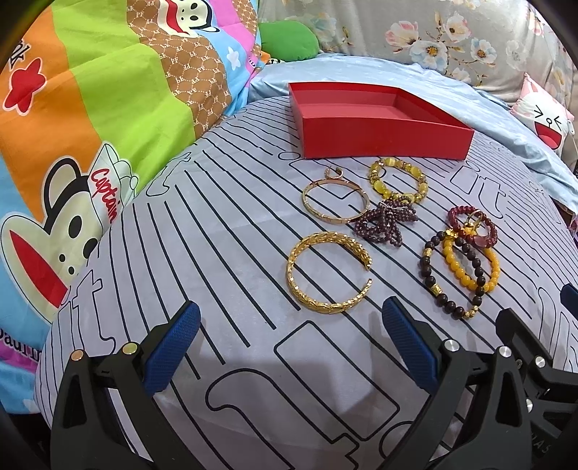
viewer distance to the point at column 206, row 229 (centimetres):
18
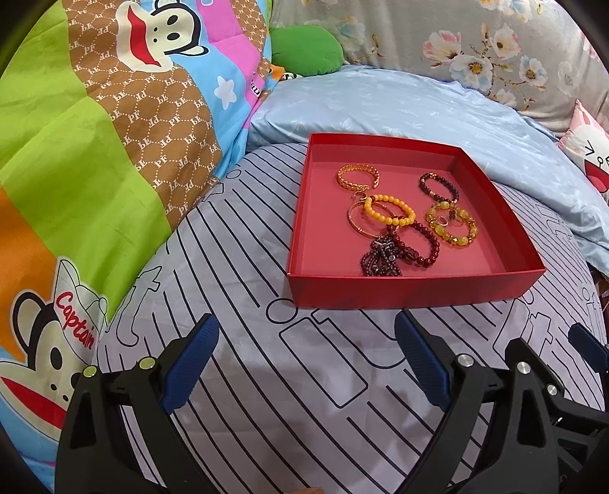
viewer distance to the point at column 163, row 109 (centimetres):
23
